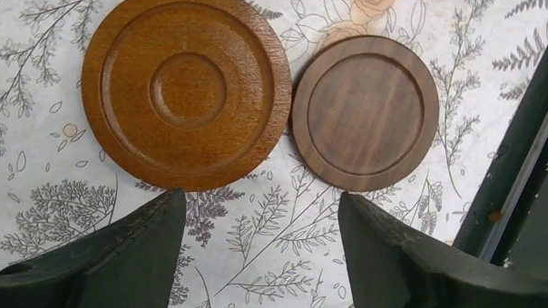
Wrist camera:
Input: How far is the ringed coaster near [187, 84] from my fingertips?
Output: Close to 3.6 inches.
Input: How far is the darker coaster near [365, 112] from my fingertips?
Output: Close to 4.1 inches.
